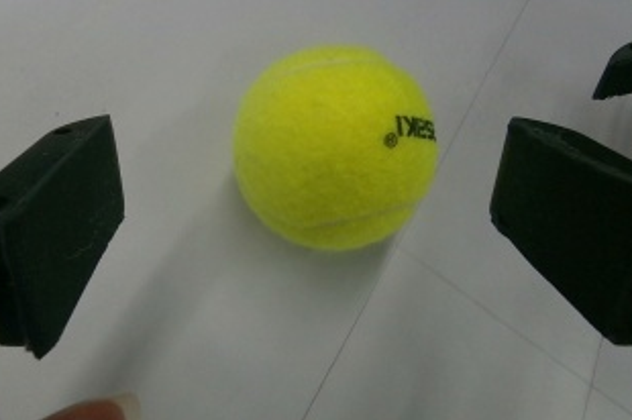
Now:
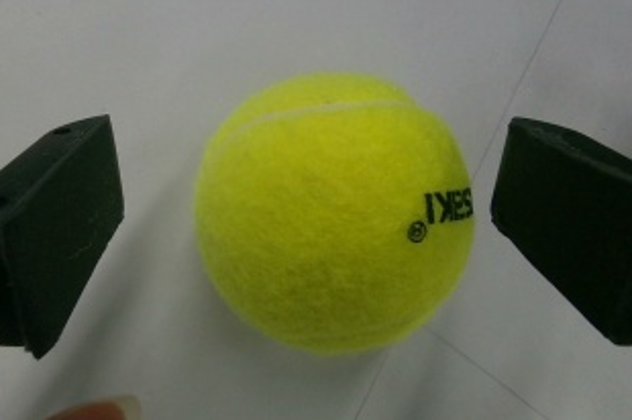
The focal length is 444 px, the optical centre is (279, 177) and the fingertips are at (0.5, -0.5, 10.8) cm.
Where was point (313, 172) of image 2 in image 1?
[319, 100]
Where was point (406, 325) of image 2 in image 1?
[388, 215]
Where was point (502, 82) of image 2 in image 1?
[474, 70]
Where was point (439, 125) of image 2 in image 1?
[408, 76]
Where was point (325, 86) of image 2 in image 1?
[326, 50]
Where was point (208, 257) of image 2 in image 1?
[245, 170]
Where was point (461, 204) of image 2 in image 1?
[424, 128]
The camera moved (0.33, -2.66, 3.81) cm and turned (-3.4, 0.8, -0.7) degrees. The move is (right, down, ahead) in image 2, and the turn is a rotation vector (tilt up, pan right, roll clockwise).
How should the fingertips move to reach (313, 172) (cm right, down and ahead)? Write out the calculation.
In image 1: (319, 100)
Lens distortion: small
With the camera's turn undone = (319, 100) rotated by (3.4, -0.8, 0.7) degrees = (314, 73)
Disparity in y = 73 − 172 = -99 px
Pixels from centre = 73 − 177 = -104 px
Depth = (focal length × move down − pixels from centre × move ahead) / disparity = (444 × (-2.66) − (-104) × 3.81) / (-99) = (-1181.04 − (-396.24)) / (-99) = -784.8 / (-99) = 7.9 cm
Right of the camera = (x − centre x) × depth / focal length = (313 − 279) × 7.9 / 444 = 0.6 cm
Down from the camera = (y − centre y) × depth / focal length = (172 − 177) × 7.9 / 444 = -0.1 cm
Offset = (right, down, depth) − fingertips = (0.6, -0.1, 7.9) − (0.5, -0.5, 10.8) = (0.1, 0.4, -2.9) cm
Is that point where the fingertips would close? maybe
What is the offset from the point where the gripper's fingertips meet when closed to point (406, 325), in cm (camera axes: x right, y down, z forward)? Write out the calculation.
In image 1: (388, 215)
Lens distortion: small
With the camera's turn undone = (388, 215) rotated by (3.4, -0.8, 0.7) degrees = (381, 190)
Disparity in y = 190 − 325 = -135 px
Pixels from centre = 190 − 177 = 13 px
Depth = (focal length × move down − pixels from centre × move ahead) / disparity = (444 × (-2.66) − 13 × 3.81) / (-135) = (-1181.04 − 49.53) / (-135) = -1230.57 / (-135) = 9.1 cm
Right of the camera = (x − centre x) × depth / focal length = (406 − 279) × 9.1 / 444 = 2.6 cm
Down from the camera = (y − centre y) × depth / focal length = (325 − 177) × 9.1 / 444 = 3.0 cm
Offset = (right, down, depth) − fingertips = (2.6, 3.0, 9.1) − (0.5, -0.5, 10.8) = (2.1, 3.5, -1.7) cm
Is that point where the fingertips would close? no
